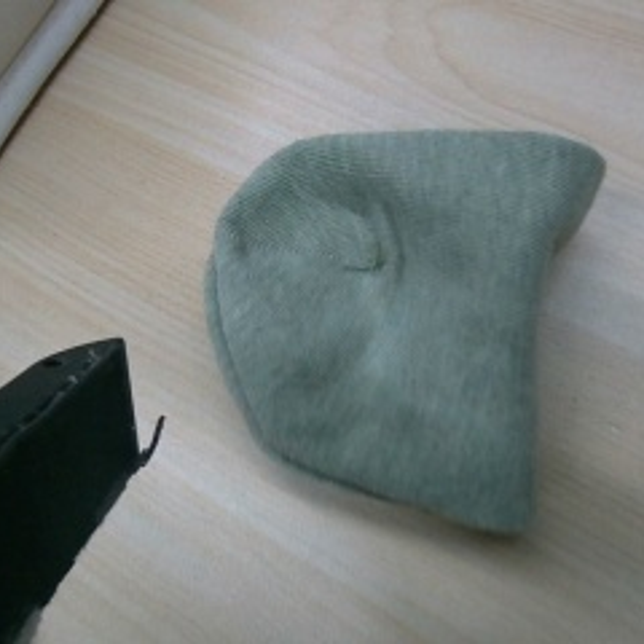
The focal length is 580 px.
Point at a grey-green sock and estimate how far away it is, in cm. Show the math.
Position in the image: (395, 315)
Edge pixels: (350, 483), (424, 131)
Apparent span = sqrt((424 - 350)^2 + (483 - 131)^2) = 360 px
Actual span: about 7.8 cm
Depth = focal length * actual span / apparent span = 580 * 7.8 / 360 = 12.6 cm
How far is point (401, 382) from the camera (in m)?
0.12
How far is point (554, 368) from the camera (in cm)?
14.1
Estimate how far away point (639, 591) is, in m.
0.13
